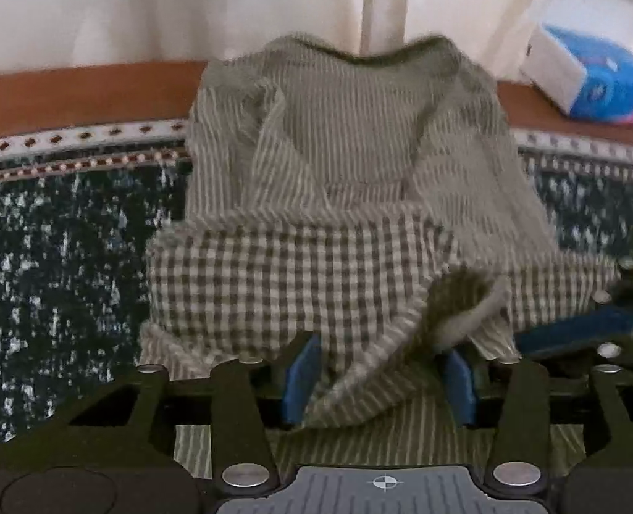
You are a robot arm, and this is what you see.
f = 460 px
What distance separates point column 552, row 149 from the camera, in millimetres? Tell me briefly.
The distance between the lens and point column 552, row 149 is 320 mm.
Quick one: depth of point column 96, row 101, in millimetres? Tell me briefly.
In camera coordinates, point column 96, row 101 has a depth of 305 mm.
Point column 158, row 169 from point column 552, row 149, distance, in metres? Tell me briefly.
The distance separating point column 158, row 169 and point column 552, row 149 is roughly 0.286 m.
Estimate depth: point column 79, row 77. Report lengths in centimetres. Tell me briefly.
Along the camera's viewing axis, point column 79, row 77 is 32.5 cm out.
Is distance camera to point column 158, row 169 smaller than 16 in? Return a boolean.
True
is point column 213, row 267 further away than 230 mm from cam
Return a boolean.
False
